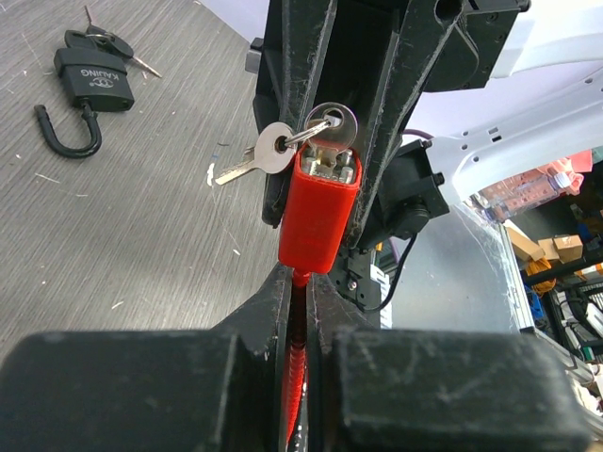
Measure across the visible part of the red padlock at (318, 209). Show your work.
Actual size ≈ 1.7 cm
Edges: (286, 203), (347, 215)
Apparent size = √((347 − 286)² + (215 − 203)²) = 62 px
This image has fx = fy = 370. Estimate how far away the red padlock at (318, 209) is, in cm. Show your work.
Distance = focal length × actual size / apparent size = 370 × 1.7 / 62 = 10.1 cm
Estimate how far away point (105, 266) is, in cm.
28.5
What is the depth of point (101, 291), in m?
0.275
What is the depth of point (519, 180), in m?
0.823
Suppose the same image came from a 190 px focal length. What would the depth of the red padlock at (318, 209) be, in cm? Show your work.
Distance = focal length × actual size / apparent size = 190 × 1.7 / 62 = 5.2 cm
